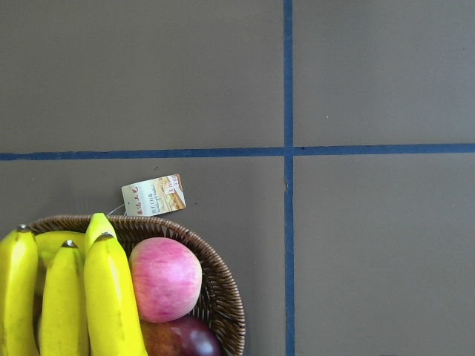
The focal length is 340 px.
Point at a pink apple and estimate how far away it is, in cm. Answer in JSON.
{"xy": [165, 268], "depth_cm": 32.2}
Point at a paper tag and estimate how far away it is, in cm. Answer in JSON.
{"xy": [157, 196], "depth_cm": 40.4}
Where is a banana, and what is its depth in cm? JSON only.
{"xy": [111, 305], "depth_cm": 29.2}
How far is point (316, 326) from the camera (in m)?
0.384
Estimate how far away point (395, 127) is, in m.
0.374
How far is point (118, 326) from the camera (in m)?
0.290
